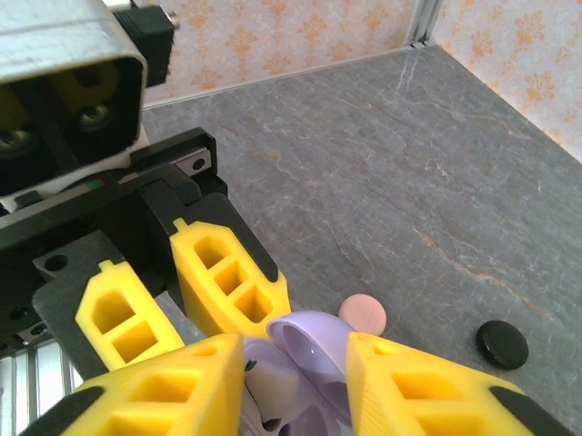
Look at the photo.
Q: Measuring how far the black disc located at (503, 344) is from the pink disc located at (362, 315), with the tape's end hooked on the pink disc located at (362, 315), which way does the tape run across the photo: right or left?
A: right
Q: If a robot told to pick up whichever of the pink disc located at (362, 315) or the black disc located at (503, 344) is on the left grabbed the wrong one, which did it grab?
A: the black disc
